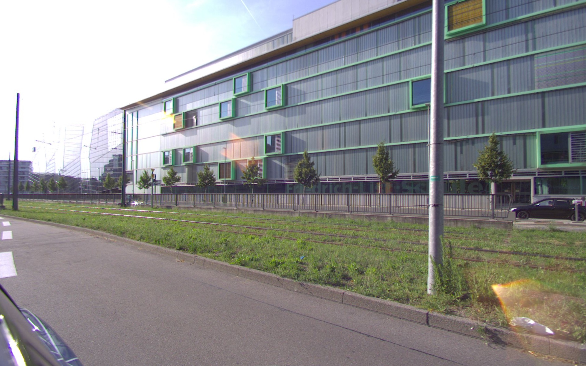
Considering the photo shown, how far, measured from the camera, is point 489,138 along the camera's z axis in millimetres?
30689

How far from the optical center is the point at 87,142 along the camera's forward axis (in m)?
28.5

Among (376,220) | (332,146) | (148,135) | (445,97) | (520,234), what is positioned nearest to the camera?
(445,97)

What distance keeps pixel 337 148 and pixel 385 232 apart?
3110cm

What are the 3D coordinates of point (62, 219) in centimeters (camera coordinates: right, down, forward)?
(-959, 156, 1293)

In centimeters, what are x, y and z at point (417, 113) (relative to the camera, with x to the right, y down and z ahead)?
(1483, -762, 3505)

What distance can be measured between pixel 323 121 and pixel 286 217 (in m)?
28.8

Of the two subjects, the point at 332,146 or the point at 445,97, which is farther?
the point at 332,146

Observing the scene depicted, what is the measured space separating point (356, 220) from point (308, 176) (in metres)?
24.0

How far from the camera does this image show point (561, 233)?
10.4 meters

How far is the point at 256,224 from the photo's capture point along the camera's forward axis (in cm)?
1290

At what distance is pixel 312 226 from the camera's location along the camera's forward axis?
38.7 feet

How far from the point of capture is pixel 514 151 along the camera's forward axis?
1158 inches

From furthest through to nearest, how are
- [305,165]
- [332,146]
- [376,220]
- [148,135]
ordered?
[148,135], [332,146], [305,165], [376,220]

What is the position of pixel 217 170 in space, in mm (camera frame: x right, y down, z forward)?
(-13147, -2065, 56397)

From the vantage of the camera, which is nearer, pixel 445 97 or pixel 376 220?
pixel 445 97

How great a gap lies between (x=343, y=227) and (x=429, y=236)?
349 cm

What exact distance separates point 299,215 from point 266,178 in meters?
31.6

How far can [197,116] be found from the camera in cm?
6085

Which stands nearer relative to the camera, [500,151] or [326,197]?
[500,151]

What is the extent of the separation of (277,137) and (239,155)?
31.6 feet

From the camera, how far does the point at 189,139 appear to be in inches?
2439

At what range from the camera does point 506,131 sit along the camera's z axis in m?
29.7
